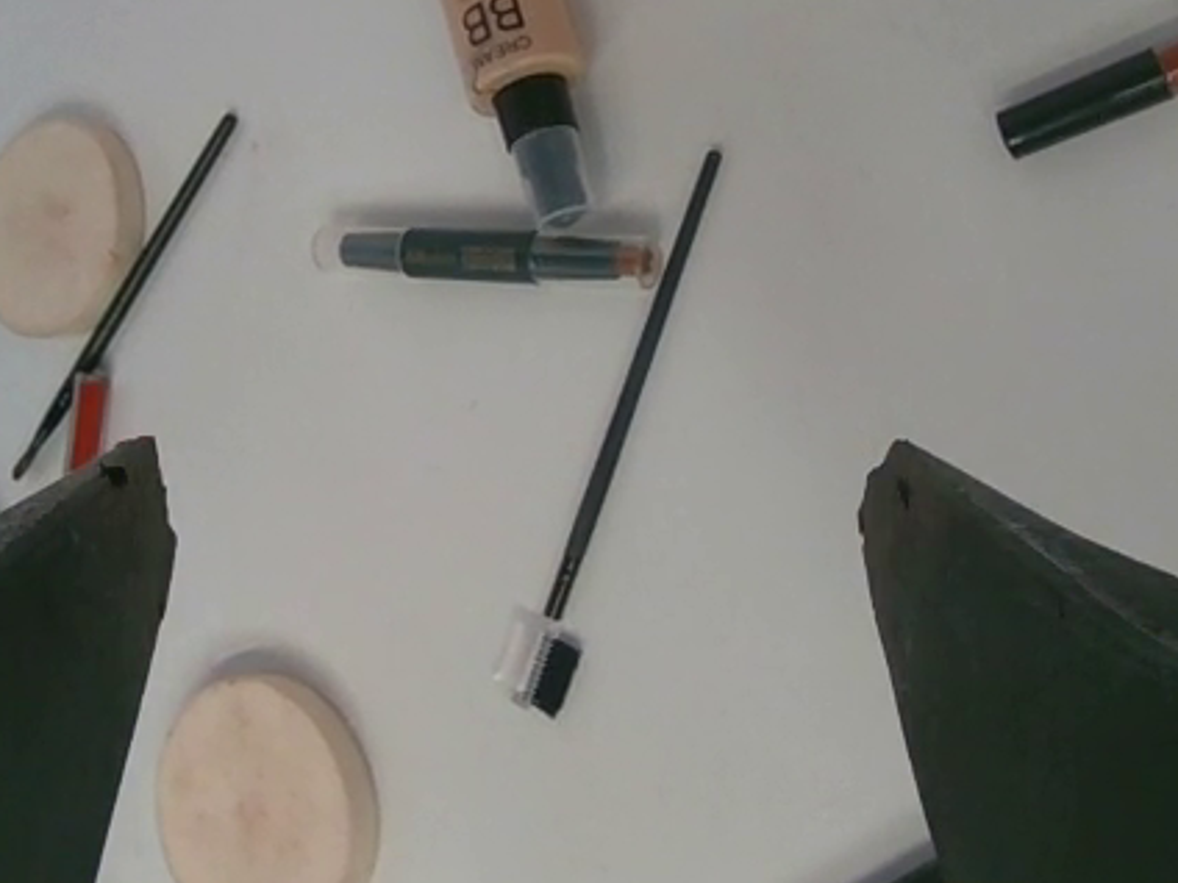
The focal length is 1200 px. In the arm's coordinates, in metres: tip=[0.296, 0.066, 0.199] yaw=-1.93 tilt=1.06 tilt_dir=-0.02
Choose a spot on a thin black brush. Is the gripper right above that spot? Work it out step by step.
Thin black brush: pixel (540, 651)
Where the gripper would land: (888, 436)
Offset right in the image ≈ -0.103 m
Offset up in the image ≈ -0.067 m
Image right, in the arm's axes = (cos(yaw), sin(yaw)) = (cos(-1.93), sin(-1.93)) = (-0.352, -0.936)
Image up, in the arm's axes = (-sin(yaw), cos(yaw)) = (0.936, -0.352)
Move = offset right × image right + offset up × image up = -0.103 × (-0.352, -0.936) + (-0.067) × (0.936, -0.352) = (-0.026, 0.120) m
New position = tip + move = (0.296, 0.066) + (-0.026, 0.120) = (0.270, 0.186) m
Distance to move = √((-0.026)² + 0.120²) = 0.123 m
Lined up (within 0.02 m)? 0.123 ≥ 0.02, so no
